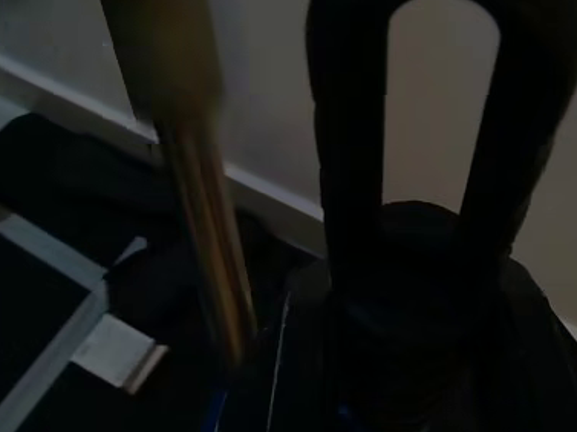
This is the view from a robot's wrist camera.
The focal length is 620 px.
Point 167,383 lies at roughly 28.3 inches from the camera.
From where the picture was taken, point 291,386 is about 2.8 inches away.
The nearer to the camera, of point 48,224 and point 553,379, is point 553,379.
Point 42,199 sits 33.2 inches from the camera.
The distance from the camera to point 259,178 comes out to 29.8 inches.
The distance from the camera to point 104,141 comes out to 33.9 inches.
From point 553,379 to point 104,141 it is 33.4 inches.
